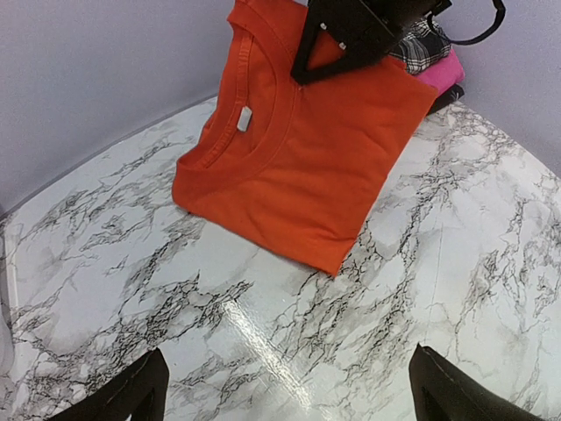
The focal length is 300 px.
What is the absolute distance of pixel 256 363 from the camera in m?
0.243

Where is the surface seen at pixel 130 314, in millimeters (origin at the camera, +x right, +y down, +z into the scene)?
(-159, 100, 262)

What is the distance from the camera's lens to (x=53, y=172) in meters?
0.374

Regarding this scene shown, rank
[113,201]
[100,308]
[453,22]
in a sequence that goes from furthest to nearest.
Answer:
[453,22] > [113,201] > [100,308]

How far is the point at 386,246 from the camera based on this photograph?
315mm

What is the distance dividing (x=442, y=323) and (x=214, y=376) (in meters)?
0.229

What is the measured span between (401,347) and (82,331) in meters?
0.325

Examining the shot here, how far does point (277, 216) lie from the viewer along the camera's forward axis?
298mm

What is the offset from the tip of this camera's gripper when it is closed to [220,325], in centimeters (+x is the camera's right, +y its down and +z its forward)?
(-6.3, 5.0, 16.9)

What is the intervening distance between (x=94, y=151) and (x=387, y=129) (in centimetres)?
43.3

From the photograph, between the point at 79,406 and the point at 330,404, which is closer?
the point at 79,406

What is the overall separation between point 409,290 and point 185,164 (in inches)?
10.88

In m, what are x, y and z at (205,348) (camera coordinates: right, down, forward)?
(-0.074, 0.122, 0.248)

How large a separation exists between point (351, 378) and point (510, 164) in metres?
0.449

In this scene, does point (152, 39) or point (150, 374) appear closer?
point (150, 374)

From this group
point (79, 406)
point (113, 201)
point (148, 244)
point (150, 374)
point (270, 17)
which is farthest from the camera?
point (113, 201)

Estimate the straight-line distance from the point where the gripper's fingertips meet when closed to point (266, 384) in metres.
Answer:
0.169

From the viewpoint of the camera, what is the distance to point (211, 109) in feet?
1.510

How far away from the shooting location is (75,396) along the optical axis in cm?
20.5

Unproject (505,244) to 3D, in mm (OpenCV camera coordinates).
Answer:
(291, 37, 318)

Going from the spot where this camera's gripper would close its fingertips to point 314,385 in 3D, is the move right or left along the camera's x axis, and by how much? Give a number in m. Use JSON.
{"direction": "right", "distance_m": 0.024}

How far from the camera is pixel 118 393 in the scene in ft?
0.205

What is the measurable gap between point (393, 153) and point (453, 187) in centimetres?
20.1

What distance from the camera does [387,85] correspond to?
0.206 m

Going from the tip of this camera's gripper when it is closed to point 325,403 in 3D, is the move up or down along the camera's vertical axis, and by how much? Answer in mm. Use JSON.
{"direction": "down", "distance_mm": 110}

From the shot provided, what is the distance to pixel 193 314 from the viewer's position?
267mm

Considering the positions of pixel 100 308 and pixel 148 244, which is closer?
pixel 100 308
